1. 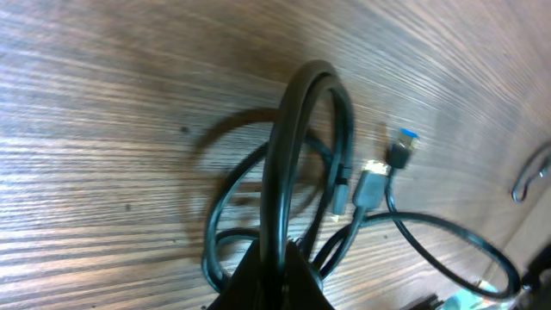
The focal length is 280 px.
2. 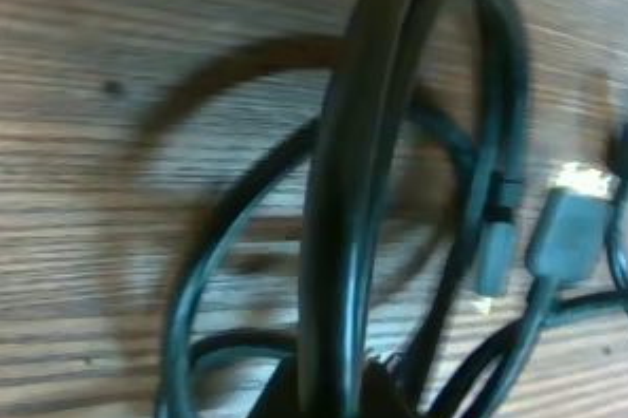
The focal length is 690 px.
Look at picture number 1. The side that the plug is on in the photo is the right.
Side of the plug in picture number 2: right.
